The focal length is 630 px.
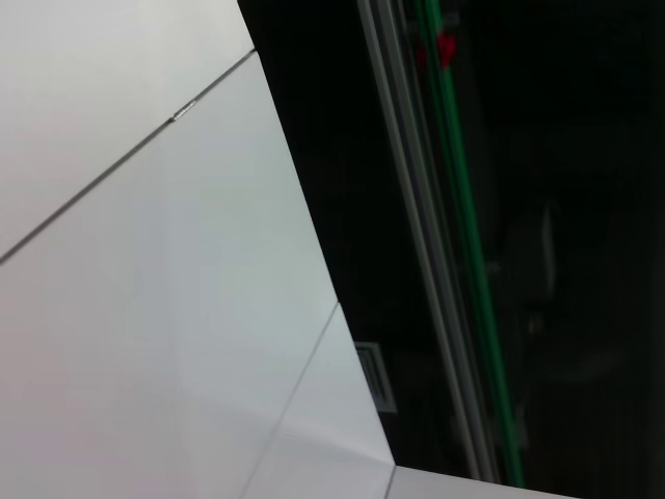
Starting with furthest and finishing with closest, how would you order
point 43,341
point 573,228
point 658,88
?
1. point 573,228
2. point 658,88
3. point 43,341

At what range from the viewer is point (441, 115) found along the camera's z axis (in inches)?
88.11

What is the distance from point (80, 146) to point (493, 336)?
2453 mm

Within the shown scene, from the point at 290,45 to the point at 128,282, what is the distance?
6.354ft

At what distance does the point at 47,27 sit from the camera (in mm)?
479

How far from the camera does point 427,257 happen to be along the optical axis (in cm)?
248.4

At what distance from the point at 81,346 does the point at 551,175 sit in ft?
6.812

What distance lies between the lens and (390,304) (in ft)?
9.252

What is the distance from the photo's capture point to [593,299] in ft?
8.436

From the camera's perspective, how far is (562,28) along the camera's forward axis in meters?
1.987

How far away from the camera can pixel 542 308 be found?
2.666 meters

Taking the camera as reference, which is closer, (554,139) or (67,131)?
(67,131)

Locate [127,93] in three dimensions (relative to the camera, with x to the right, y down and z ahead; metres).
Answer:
(-0.172, -0.139, 0.554)

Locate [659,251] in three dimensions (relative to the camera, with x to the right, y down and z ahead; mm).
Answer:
(1209, -6, 2318)

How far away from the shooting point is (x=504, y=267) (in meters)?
2.590

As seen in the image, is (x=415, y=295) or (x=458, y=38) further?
(x=415, y=295)

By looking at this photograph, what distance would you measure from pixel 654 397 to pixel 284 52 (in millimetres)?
2144

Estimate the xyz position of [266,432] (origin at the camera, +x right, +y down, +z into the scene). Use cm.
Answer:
(-7.0, 21.4, 75.2)

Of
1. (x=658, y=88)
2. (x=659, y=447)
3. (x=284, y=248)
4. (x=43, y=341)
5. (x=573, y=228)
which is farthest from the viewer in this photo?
(x=659, y=447)

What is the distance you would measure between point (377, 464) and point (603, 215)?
161.1 cm

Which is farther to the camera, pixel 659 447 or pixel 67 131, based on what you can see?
pixel 659 447

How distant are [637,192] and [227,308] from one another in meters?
1.947

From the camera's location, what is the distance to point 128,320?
54.9cm
